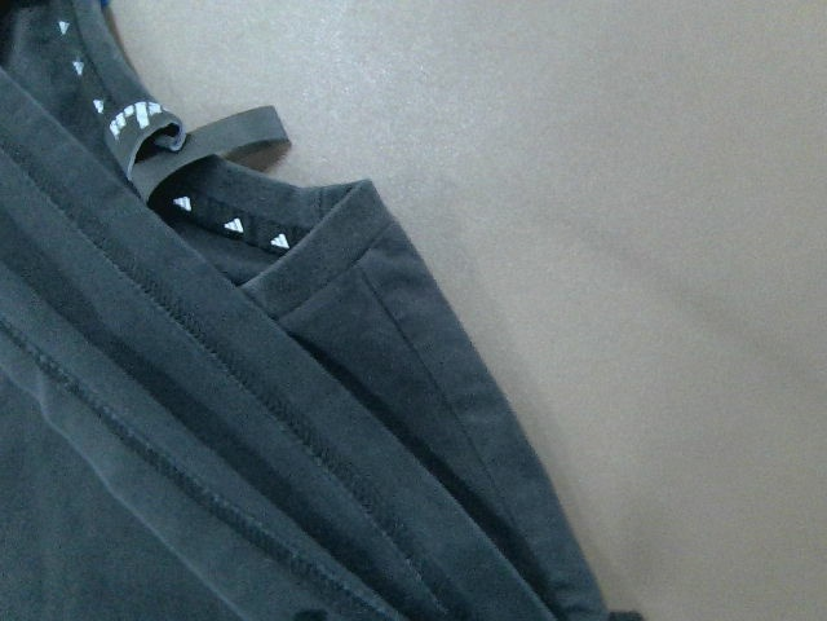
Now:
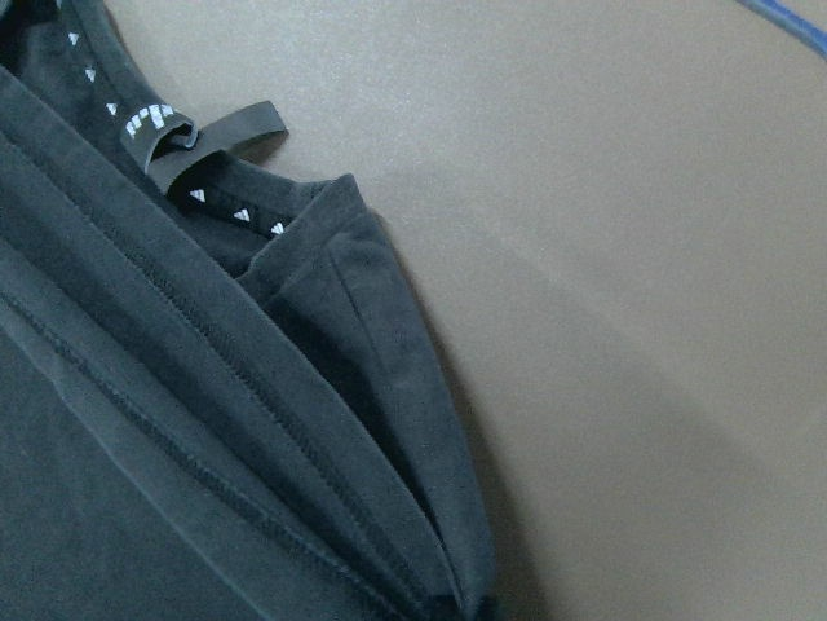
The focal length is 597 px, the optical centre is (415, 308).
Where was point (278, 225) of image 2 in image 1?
[280, 237]
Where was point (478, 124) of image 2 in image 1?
[515, 131]
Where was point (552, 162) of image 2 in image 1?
[601, 173]
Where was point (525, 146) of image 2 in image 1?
[569, 156]
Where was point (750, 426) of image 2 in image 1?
out of view
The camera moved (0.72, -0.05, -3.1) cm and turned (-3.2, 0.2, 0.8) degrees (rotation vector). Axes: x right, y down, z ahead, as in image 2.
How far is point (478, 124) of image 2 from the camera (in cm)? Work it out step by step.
Same point in image 1: (515, 131)
Lens distortion: small
Corrected for the turn = (515, 131) rotated by (3.2, -0.2, -0.8) degrees = (512, 93)
Disparity in x = 512 − 478 = 34 px
Pixels from centre = 512 − 415 = 97 px
Depth = (focal length × move right − pixels from centre × move ahead) / disparity = (597 × 0.72 − 97 × (-3.1)) / 34 = (429.84 − (-300.7)) / 34 = 730.54 / 34 = 21.5 cm
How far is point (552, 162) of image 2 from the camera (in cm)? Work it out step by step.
Same point in image 1: (601, 173)
Lens distortion: small
Corrected for the turn = (601, 173) rotated by (3.2, -0.2, -0.8) degrees = (599, 135)
Disparity in x = 599 − 552 = 47 px
Pixels from centre = 599 − 415 = 184 px
Depth = (focal length × move right − pixels from centre × move ahead) / disparity = (597 × 0.72 − 184 × (-3.1)) / 47 = (429.84 − (-570.4)) / 47 = 1000.24 / 47 = 21.3 cm
